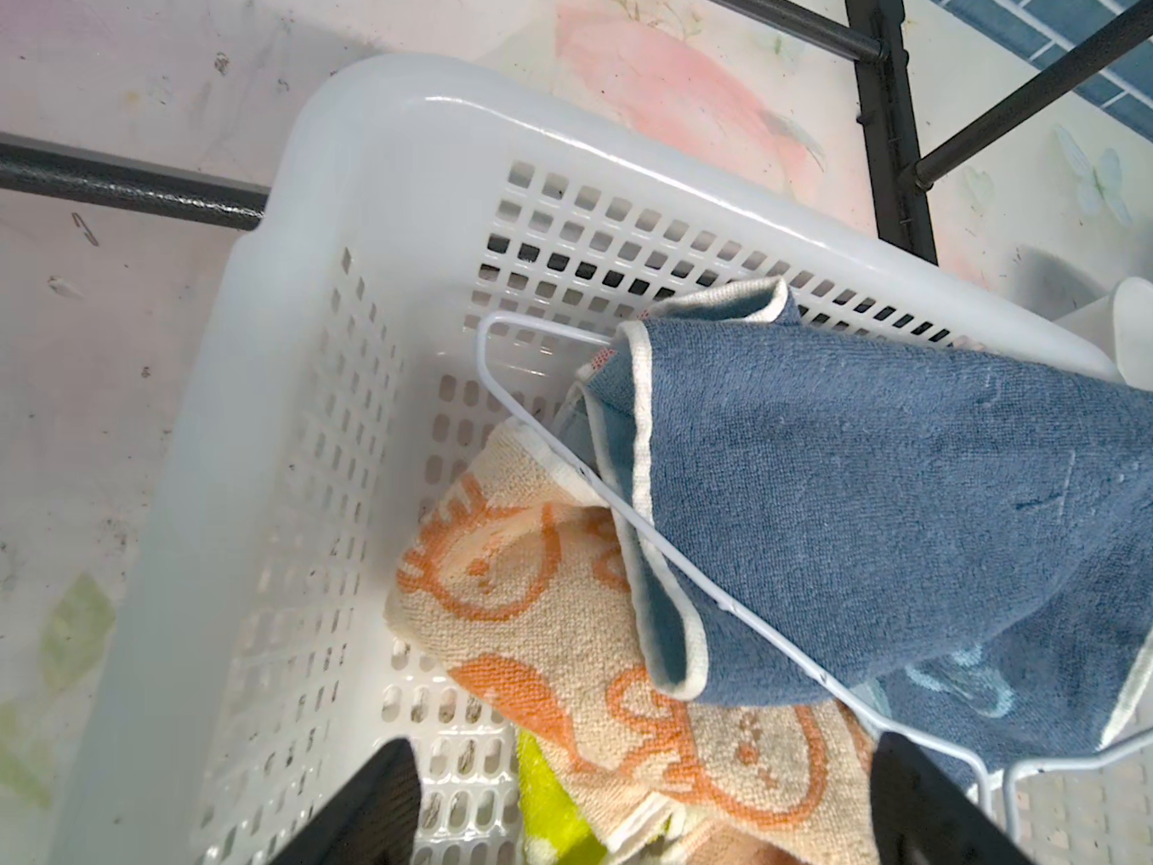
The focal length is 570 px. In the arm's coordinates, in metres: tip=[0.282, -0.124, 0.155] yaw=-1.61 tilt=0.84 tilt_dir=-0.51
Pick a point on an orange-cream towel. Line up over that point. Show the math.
Orange-cream towel: pixel (535, 633)
Spot straight below the gripper: (529, 682)
Offset right in the image ≈ 0.002 m
Offset up in the image ≈ 0.011 m
Image right, in the arm's axes = (cos(yaw), sin(yaw)) = (cos(-1.61), sin(-1.61)) = (-0.039, -0.999)
Image up, in the arm's axes = (-sin(yaw), cos(yaw)) = (0.999, -0.039)
Move = offset right × image right + offset up × image up = 0.002 × (-0.039, -0.999) + 0.011 × (0.999, -0.039) = (0.011, -0.002) m
Target = tip + move = (0.282, -0.124) + (0.011, -0.002) = (0.293, -0.126) m
Length of the move = √(0.011² + (-0.002)²) = 0.011 m
Already lined up (within 0.02 m)? 0.011 < 0.02, so yes
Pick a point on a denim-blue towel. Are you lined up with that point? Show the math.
Denim-blue towel: pixel (907, 491)
Spot straight below the gripper: (529, 682)
Offset right in the image ≈ 0.128 m
Offset up in the image ≈ 0.053 m
Image right, in the arm's axes = (cos(yaw), sin(yaw)) = (cos(-1.61), sin(-1.61)) = (-0.039, -0.999)
Image up, in the arm's axes = (-sin(yaw), cos(yaw)) = (0.999, -0.039)
Move = offset right × image right + offset up × image up = 0.128 × (-0.039, -0.999) + 0.053 × (0.999, -0.039) = (0.048, -0.130) m
Target = tip + move = (0.282, -0.124) + (0.048, -0.130) = (0.330, -0.254) m
Length of the move = √(0.048² + (-0.130)²) = 0.139 m
Lined up (within 0.02 m)? 0.139 ≥ 0.02, so no
